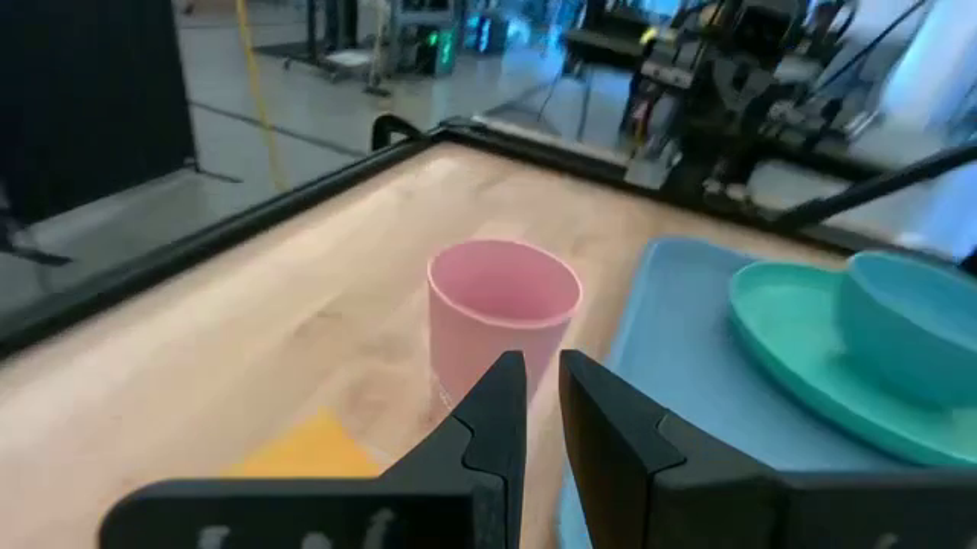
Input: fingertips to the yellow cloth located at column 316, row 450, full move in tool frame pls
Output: The fingertips need to go 10.1 cm left, 11.4 cm down and 11.2 cm forward.
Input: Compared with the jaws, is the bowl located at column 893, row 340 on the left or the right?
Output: Confirmed: right.
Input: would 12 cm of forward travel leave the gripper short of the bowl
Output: yep
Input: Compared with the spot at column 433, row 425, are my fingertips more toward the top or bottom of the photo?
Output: The fingertips are nearer the top of the photo than the spot at column 433, row 425.
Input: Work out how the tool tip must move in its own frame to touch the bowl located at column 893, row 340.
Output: Using the gripper's own axes, the move from the fingertips to the bowl located at column 893, row 340 is 28.6 cm right, 11.1 cm down and 23.0 cm forward.
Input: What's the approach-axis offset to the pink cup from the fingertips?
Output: About 17.9 cm, forward only.
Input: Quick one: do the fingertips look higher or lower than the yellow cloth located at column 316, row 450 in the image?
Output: The fingertips are higher in the image.
